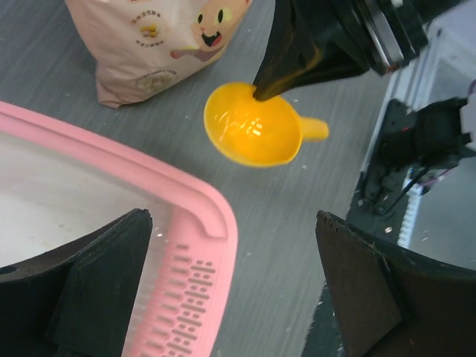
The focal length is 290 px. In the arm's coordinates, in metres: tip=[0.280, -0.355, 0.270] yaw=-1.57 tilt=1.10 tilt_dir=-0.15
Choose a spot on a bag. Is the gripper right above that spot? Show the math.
Bag: pixel (146, 44)
Where the gripper would land: (188, 227)
Gap right in the picture: about -0.054 m
Gap up in the picture: about 0.181 m
Picture right, in the arm's axes = (cos(yaw), sin(yaw)) = (cos(-1.57), sin(-1.57)) = (0.001, -1.000)
Picture up, in the arm's axes = (-sin(yaw), cos(yaw)) = (1.000, 0.001)
Move = gap right * picture right + gap up * picture up = -0.054 * (0.001, -1.000) + 0.181 * (1.000, 0.001) = (0.181, 0.054) m
Goal = tip + move = (0.280, -0.355) + (0.181, 0.054) = (0.461, -0.301) m
Length of the move = sqrt(0.181^2 + 0.054^2) = 0.189 m
Lined up (within 0.02 m)? 0.189 >= 0.02, so no
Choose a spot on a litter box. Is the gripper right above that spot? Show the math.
Litter box: pixel (70, 178)
Where the gripper would land: (188, 227)
Gap right in the picture: about -0.136 m
Gap up in the picture: about 0.059 m
Picture right, in the arm's axes = (cos(yaw), sin(yaw)) = (cos(-1.57), sin(-1.57)) = (0.001, -1.000)
Picture up, in the arm's axes = (-sin(yaw), cos(yaw)) = (1.000, 0.001)
Move = gap right * picture right + gap up * picture up = -0.136 * (0.001, -1.000) + 0.059 * (1.000, 0.001) = (0.059, 0.136) m
Goal = tip + move = (0.280, -0.355) + (0.059, 0.136) = (0.339, -0.219) m
Length of the move = sqrt(0.059^2 + 0.136^2) = 0.148 m
Lined up (within 0.02 m)? 0.148 >= 0.02, so no
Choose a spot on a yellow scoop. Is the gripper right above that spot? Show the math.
Yellow scoop: pixel (258, 134)
Where the gripper would land: (188, 227)
Gap right in the picture: about 0.045 m
Gap up in the picture: about 0.076 m
Picture right, in the arm's axes = (cos(yaw), sin(yaw)) = (cos(-1.57), sin(-1.57)) = (0.001, -1.000)
Picture up, in the arm's axes = (-sin(yaw), cos(yaw)) = (1.000, 0.001)
Move = gap right * picture right + gap up * picture up = 0.045 * (0.001, -1.000) + 0.076 * (1.000, 0.001) = (0.076, -0.045) m
Goal = tip + move = (0.280, -0.355) + (0.076, -0.045) = (0.356, -0.400) m
Length of the move = sqrt(0.076^2 + (-0.045)^2) = 0.088 m
Lined up (within 0.02 m)? 0.088 >= 0.02, so no
